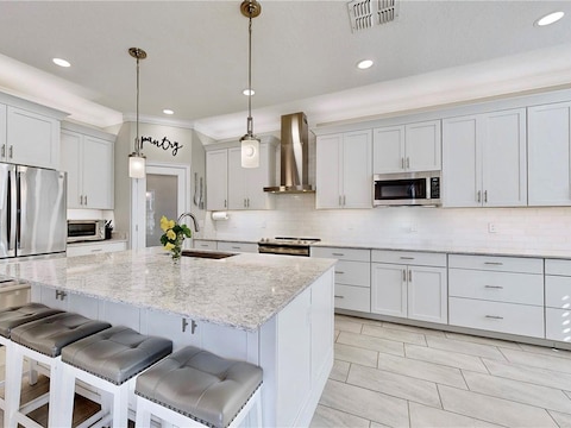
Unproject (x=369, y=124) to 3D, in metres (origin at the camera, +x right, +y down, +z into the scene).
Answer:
(1.09, -1.19, 3.81)

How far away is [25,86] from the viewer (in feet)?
10.3

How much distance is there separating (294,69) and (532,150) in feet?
8.68

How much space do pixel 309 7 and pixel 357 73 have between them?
3.58ft

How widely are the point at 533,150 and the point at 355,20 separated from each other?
2.45 meters

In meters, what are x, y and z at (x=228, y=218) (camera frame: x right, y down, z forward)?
(-1.05, 0.08, 5.05)

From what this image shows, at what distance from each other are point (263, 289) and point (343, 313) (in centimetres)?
269

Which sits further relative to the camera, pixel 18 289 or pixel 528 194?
pixel 528 194

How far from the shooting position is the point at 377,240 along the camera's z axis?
13.2 ft

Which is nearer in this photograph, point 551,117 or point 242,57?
point 242,57

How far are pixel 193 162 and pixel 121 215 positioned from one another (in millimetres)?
1403

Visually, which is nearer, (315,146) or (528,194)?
(528,194)

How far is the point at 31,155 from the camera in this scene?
2.87 m

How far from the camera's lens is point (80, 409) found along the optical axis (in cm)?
175

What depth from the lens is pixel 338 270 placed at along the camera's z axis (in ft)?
12.2

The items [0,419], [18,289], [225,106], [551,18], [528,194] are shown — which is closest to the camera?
[0,419]

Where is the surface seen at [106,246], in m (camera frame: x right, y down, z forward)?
(-2.54, 0.46, 3.78)

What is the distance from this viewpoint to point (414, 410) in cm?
194

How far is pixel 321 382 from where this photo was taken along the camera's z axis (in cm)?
207

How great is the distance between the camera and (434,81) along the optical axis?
3.40 meters

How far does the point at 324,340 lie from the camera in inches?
85.9

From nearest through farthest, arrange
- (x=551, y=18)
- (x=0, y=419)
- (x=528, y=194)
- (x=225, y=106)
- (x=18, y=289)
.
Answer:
(x=0, y=419)
(x=551, y=18)
(x=18, y=289)
(x=528, y=194)
(x=225, y=106)

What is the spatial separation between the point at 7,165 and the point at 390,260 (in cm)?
425
